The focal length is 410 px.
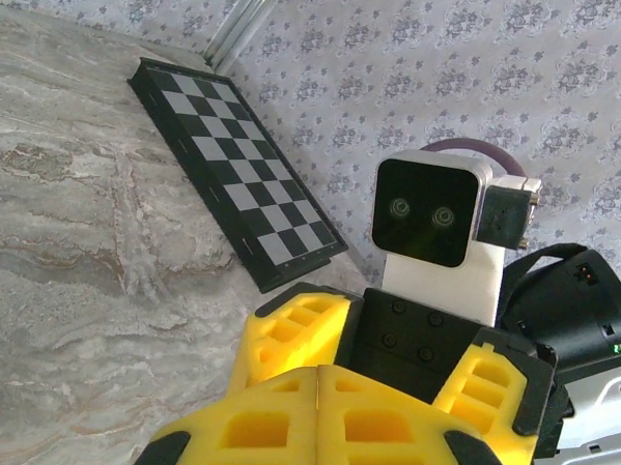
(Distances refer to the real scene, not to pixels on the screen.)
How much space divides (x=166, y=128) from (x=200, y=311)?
260 mm

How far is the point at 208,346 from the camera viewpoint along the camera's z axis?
1.315ft

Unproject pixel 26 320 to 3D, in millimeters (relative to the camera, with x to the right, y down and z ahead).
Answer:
(-214, 66, 302)

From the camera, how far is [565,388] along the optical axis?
0.253 meters

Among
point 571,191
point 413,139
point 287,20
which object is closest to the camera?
point 571,191

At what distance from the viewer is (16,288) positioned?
310 millimetres

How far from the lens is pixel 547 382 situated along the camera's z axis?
12.3 centimetres

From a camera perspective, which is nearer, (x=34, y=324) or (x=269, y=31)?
(x=34, y=324)

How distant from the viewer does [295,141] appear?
31.64 inches

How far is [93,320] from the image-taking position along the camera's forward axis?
0.337 meters

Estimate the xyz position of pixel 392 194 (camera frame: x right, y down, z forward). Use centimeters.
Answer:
(3.4, -1.6, 16.9)

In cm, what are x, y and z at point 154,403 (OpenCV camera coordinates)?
(-12.8, 14.1, 33.1)

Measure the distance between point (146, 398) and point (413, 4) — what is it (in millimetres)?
671

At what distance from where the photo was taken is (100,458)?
28.3 centimetres

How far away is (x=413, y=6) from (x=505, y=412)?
0.694m

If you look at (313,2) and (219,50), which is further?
(219,50)

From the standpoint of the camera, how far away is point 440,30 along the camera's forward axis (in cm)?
64.4

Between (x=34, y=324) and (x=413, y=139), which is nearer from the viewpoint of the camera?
(x=34, y=324)

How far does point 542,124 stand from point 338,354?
0.592 m

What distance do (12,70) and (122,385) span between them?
0.362 metres

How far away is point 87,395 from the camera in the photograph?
0.301 metres

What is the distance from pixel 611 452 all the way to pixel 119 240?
475 millimetres

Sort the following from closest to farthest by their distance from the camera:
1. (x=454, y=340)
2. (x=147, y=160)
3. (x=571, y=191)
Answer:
1. (x=454, y=340)
2. (x=147, y=160)
3. (x=571, y=191)
